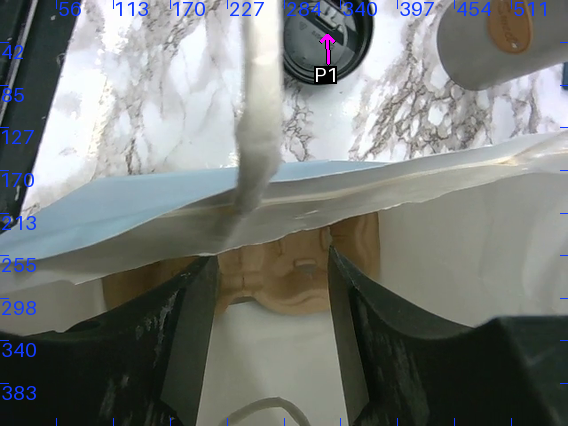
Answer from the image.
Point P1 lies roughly 0.253 metres from the fingertips.
